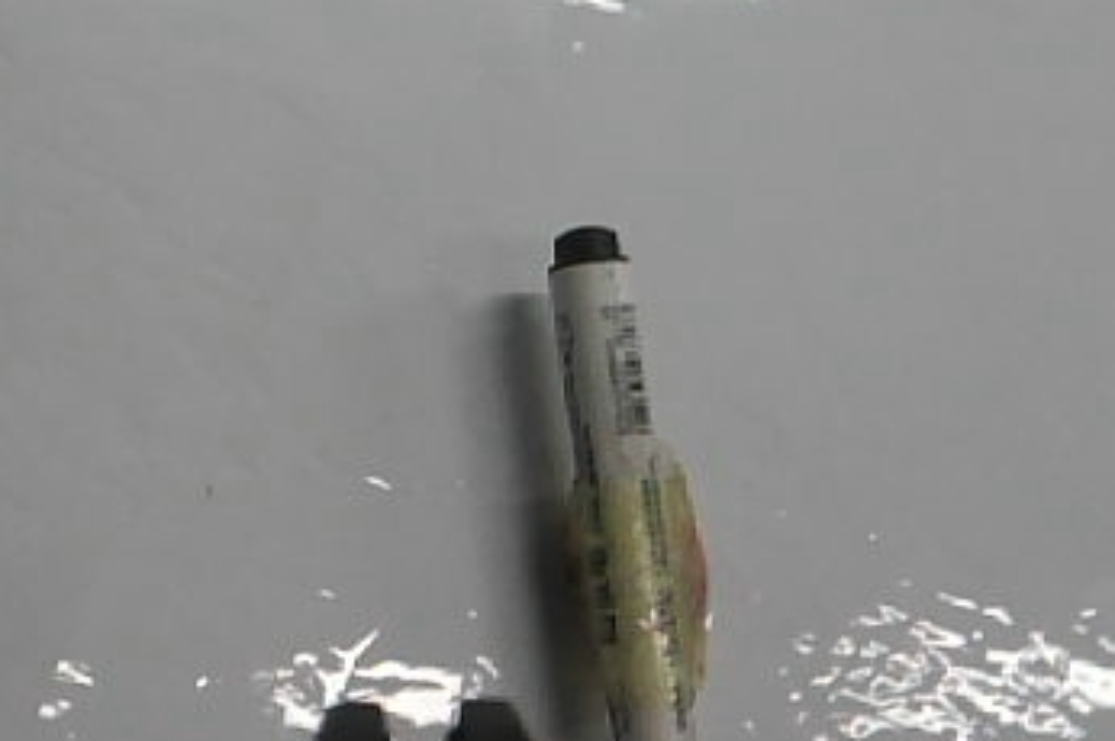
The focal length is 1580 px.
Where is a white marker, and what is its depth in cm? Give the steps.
Location: (630, 500)
Edges: (582, 582), (702, 556)
Apparent size = √((702 - 582)² + (582 - 556)²) = 123 px
True size ≈ 2.4 cm
Depth = focal length × true size / apparent size = 1580 × 2.4 / 123 = 30.8 cm
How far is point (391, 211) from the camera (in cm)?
30.9
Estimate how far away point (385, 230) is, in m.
0.308
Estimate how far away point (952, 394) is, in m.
0.333
